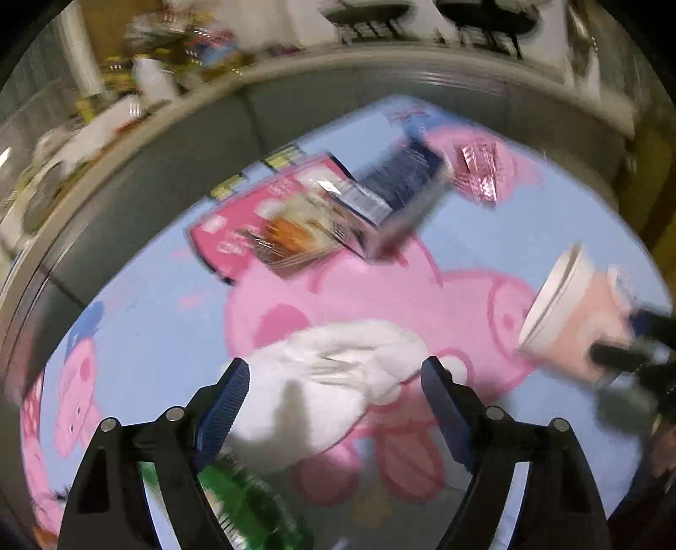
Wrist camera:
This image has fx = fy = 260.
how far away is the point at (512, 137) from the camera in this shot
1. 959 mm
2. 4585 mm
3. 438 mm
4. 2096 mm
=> 3.
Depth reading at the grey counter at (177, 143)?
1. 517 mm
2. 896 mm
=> 1.
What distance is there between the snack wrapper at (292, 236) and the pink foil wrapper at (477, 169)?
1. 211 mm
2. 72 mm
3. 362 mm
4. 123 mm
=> 1.
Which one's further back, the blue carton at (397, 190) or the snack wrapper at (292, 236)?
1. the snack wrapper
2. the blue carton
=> 1.
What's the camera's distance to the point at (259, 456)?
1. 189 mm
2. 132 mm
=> 2.
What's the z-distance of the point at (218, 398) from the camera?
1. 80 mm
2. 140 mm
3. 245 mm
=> 1.
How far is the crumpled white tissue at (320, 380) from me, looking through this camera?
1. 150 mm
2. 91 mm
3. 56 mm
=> 1.
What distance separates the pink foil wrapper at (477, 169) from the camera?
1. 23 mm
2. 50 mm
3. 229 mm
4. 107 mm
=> 3.
